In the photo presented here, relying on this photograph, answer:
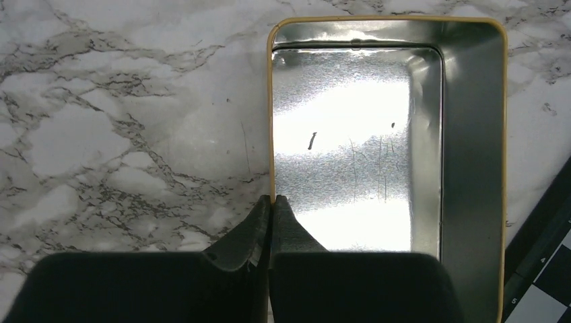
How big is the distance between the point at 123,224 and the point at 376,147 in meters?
0.17

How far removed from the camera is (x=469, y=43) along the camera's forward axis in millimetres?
165

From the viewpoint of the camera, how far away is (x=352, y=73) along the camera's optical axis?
0.596 feet

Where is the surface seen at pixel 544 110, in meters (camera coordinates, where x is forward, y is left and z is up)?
(0.198, -0.176, 0.038)

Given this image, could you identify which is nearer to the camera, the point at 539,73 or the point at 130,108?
the point at 130,108

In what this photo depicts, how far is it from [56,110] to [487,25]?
0.24m

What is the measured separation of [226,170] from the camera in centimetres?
18.3

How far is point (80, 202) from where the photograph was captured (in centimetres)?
17.8

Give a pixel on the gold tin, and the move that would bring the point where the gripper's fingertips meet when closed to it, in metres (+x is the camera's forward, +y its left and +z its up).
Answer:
(471, 134), offset (0.021, -0.115, 0.036)

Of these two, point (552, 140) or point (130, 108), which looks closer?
point (130, 108)

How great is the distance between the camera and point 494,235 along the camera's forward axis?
6.29 inches

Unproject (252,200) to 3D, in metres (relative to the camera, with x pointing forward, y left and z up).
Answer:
(0.187, 0.023, -0.023)

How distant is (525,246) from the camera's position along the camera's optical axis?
19.4 cm

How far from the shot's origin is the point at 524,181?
0.660 ft

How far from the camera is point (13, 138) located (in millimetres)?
171

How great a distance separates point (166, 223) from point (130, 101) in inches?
3.08

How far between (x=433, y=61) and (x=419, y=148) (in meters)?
0.06
